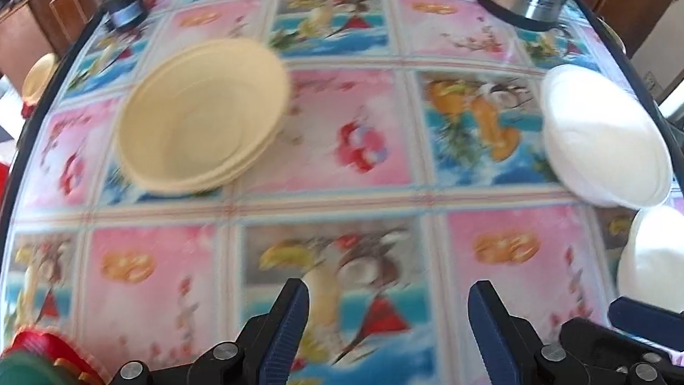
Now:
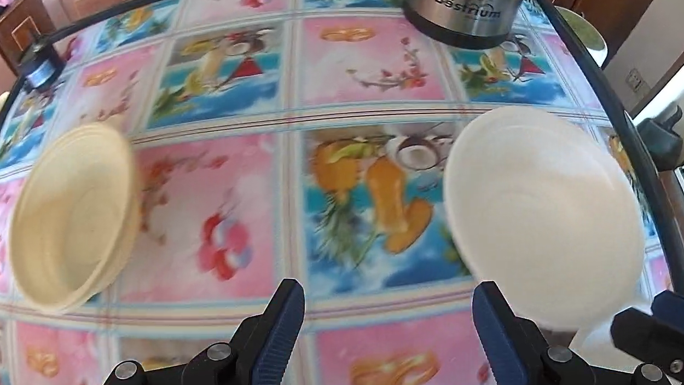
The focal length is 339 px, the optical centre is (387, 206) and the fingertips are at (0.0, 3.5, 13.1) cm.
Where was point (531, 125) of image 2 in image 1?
[593, 82]
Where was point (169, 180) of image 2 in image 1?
[299, 97]
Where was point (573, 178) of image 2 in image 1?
[618, 129]
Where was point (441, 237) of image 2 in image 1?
[529, 154]
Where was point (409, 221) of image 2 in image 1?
[505, 140]
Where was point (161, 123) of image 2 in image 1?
[282, 55]
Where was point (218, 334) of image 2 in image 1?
[358, 217]
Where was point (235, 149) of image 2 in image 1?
[360, 78]
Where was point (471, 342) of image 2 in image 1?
[559, 230]
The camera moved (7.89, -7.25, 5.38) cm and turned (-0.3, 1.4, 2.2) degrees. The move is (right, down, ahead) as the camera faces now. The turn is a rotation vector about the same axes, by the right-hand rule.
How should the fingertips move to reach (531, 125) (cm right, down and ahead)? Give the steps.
Same point in image 1: (593, 82)
Lens distortion: too large to triangulate
Estimated depth ≈ 21.9 cm
Right of the camera ≈ 10.1 cm
Down from the camera ≈ -5.7 cm
Offset = (right, down, depth) - fingertips = (10.1, -5.7, 21.9) - (0.0, 3.5, 13.1) = (10.1, -9.2, 8.8) cm
Between the fingers? no
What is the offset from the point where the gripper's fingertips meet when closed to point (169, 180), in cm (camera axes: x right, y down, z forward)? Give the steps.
Same point in image 1: (299, 97)
Lens distortion: too large to triangulate
Estimated depth ≈ 21.6 cm
Right of the camera ≈ -16.4 cm
Down from the camera ≈ -1.9 cm
Offset = (right, down, depth) - fingertips = (-16.4, -1.9, 21.6) - (0.0, 3.5, 13.1) = (-16.4, -5.4, 8.5) cm
Between the fingers? no
